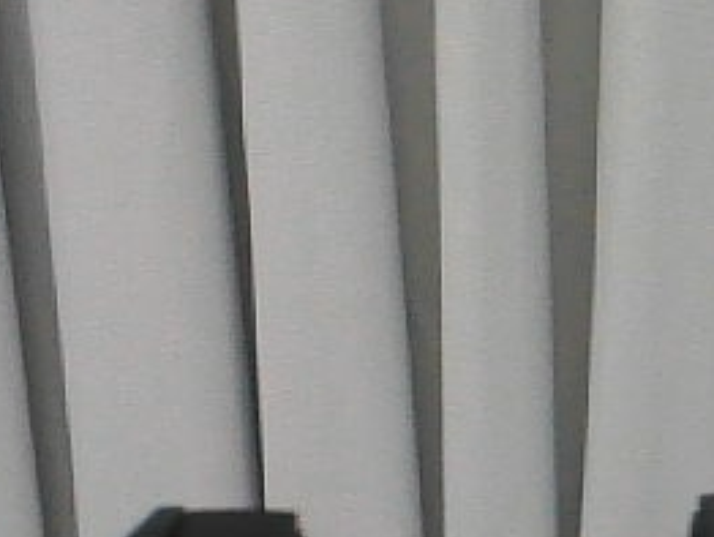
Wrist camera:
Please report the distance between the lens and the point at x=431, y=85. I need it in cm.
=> 59.3 centimeters.
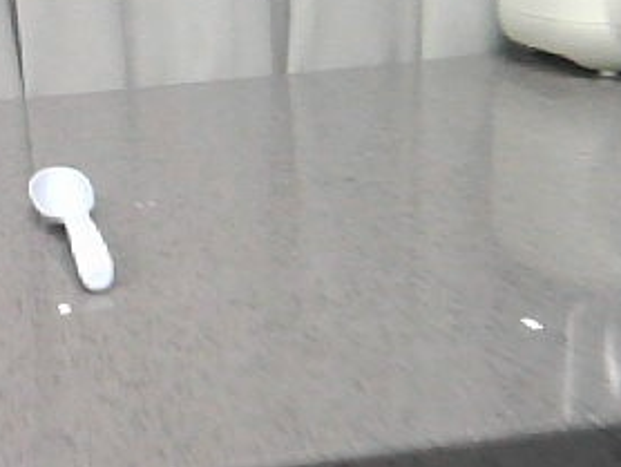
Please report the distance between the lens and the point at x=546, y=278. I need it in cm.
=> 53.4 centimeters.
